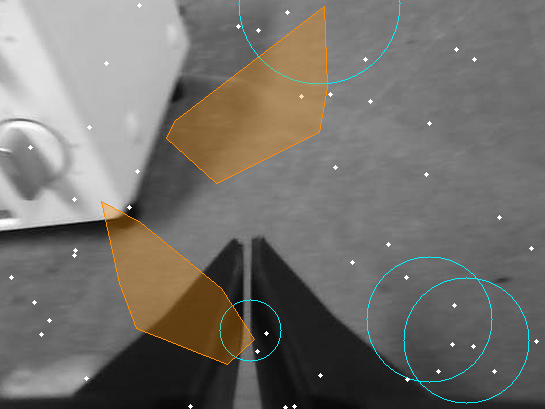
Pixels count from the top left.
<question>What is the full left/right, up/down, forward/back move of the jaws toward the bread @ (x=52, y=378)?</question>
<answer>76 millimeters left, 92 millimeters down, 51 millimeters forward</answer>
